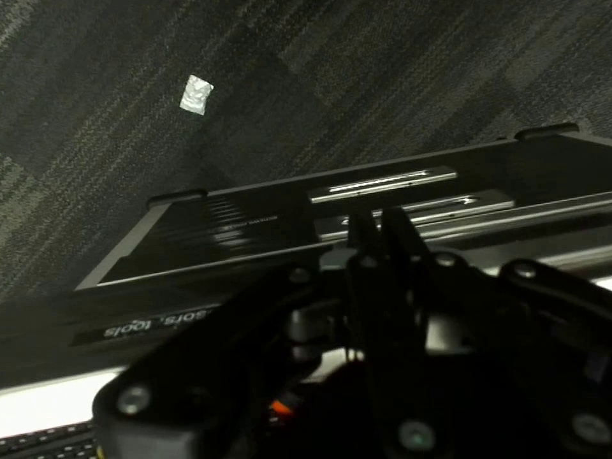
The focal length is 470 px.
Looking through the camera, the surface at x=360, y=33 is about 33 in away.
The picture puts the surface at x=145, y=108 at a depth of 34 in.
The surface at x=549, y=106 is at a depth of 36 in.
distance from the surface at x=145, y=108 to the surface at x=2, y=261 is roughly 17 in
The range from the camera to the surface at x=2, y=261 is 38 in.
The Euclidean distance from the surface at x=113, y=197 to the surface at x=549, y=106 measures 35 in.
